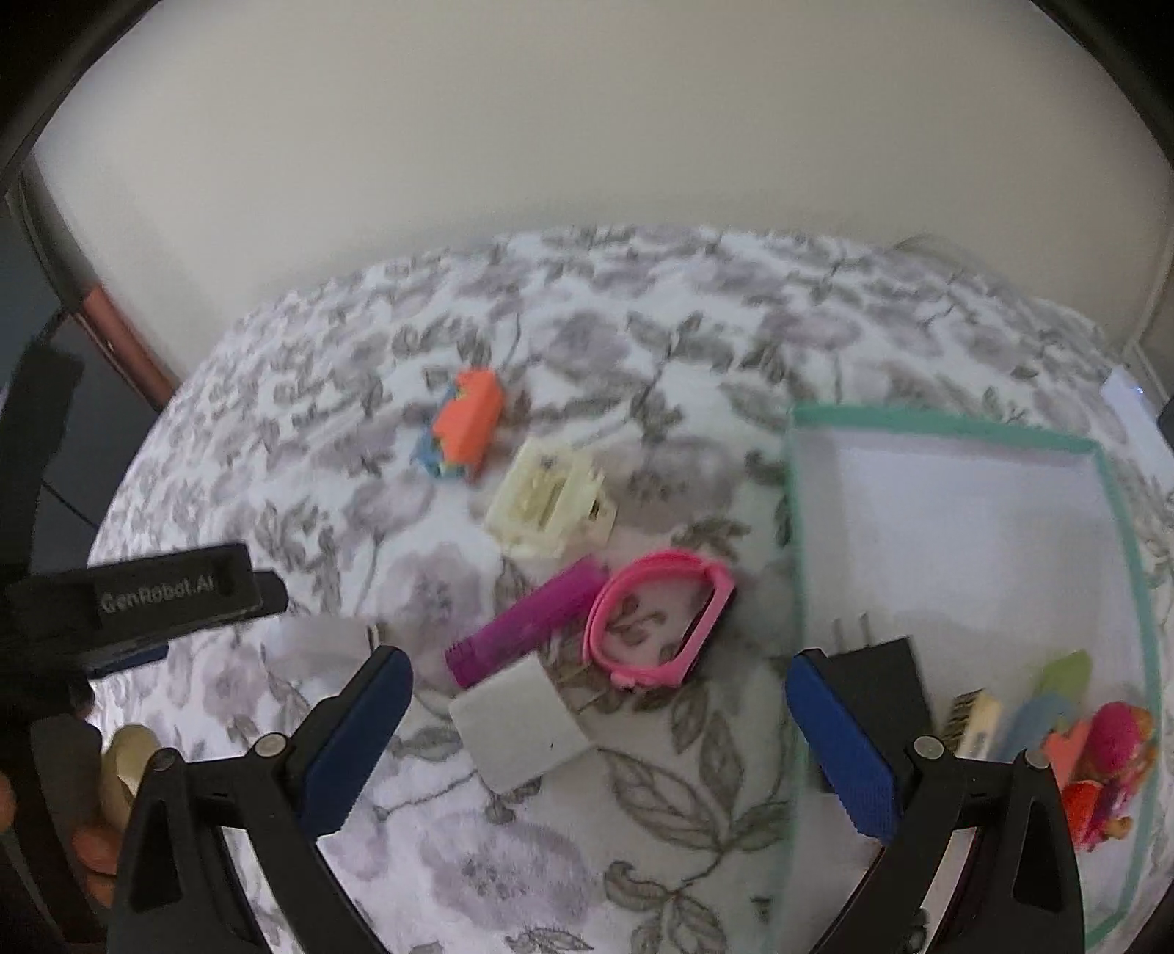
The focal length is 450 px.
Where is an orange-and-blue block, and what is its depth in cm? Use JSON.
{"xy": [467, 425], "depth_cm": 23.9}
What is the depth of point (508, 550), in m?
0.217
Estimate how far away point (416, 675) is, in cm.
19.3
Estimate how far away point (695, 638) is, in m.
0.162
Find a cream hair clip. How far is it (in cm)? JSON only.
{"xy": [551, 503], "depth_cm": 20.0}
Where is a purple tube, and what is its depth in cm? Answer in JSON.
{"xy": [525, 621], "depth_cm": 18.9}
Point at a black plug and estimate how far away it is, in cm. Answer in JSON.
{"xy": [877, 665], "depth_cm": 13.1}
